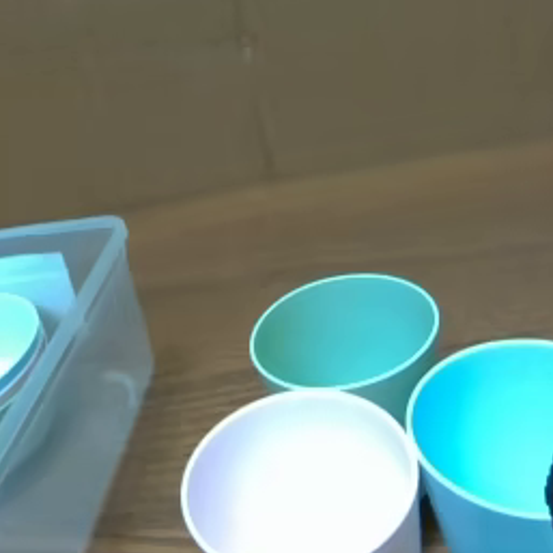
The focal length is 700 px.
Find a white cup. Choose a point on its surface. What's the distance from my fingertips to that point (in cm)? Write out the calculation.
Where the fingertips would meet: at (207, 464), depth: about 9.5 cm
White cup: at (304, 472), depth: about 23.6 cm
Ahead = object depth - fingertip depth = 23.6 - 9.5 = 14.1 cm
Right of the fingertips: about 3.3 cm
Down from the fingertips: about 5.5 cm
Total distance = sqrt(ahead^2 + right^2 + down^2) = sqrt(14.1^2 + 3.3^2 + 5.5^2) = 15.5 cm
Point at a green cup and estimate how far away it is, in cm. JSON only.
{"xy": [347, 332], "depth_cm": 32.6}
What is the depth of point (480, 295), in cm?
41.8
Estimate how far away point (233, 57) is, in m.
0.60
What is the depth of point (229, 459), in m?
0.24
